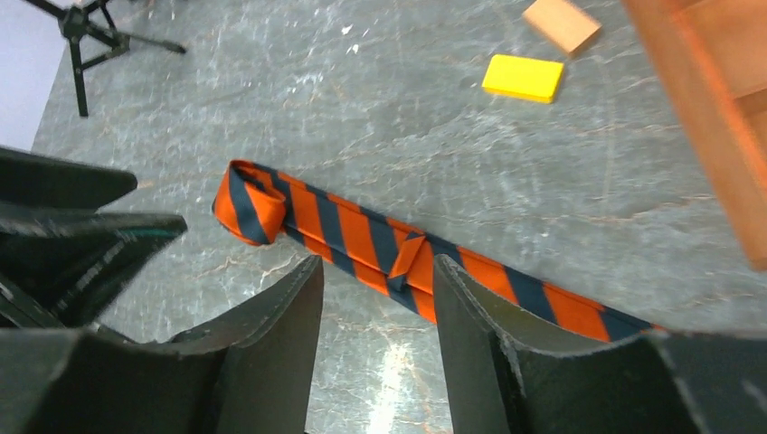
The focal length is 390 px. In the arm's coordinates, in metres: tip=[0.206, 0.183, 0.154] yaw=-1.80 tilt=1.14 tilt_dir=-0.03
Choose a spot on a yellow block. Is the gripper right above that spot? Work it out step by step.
Yellow block: at (520, 77)
Spot straight below the gripper: (462, 281)
Gap right in the picture ~ 0.051 m
Gap up in the picture ~ 0.142 m
Picture right, in the arm's axes = (cos(yaw), sin(yaw)) = (cos(-1.80), sin(-1.80)) = (-0.227, -0.974)
Picture up, in the arm's axes = (-sin(yaw), cos(yaw)) = (0.974, -0.227)
Move = gap right * picture right + gap up * picture up = 0.051 * (-0.227, -0.974) + 0.142 * (0.974, -0.227) = (0.127, -0.082) m
Target = tip + move = (0.206, 0.183) + (0.127, -0.082) = (0.333, 0.101) m
Length of the move = sqrt(0.127**2 + (-0.082)**2) = 0.151 m
Lined up (within 0.02 m)? 0.151 >= 0.02, so no
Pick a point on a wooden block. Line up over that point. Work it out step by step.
Wooden block: at (554, 17)
Spot straight below the gripper: (462, 281)
Gap right in the picture ~ 0.078 m
Gap up in the picture ~ 0.182 m
Picture right, in the arm's axes = (cos(yaw), sin(yaw)) = (cos(-1.80), sin(-1.80)) = (-0.227, -0.974)
Picture up, in the arm's axes = (-sin(yaw), cos(yaw)) = (0.974, -0.227)
Move = gap right * picture right + gap up * picture up = 0.078 * (-0.227, -0.974) + 0.182 * (0.974, -0.227) = (0.160, -0.117) m
Target = tip + move = (0.206, 0.183) + (0.160, -0.117) = (0.366, 0.066) m
Length of the move = sqrt(0.160**2 + (-0.117)**2) = 0.198 m
Lined up before the move (within 0.02 m)? 0.198 >= 0.02, so no
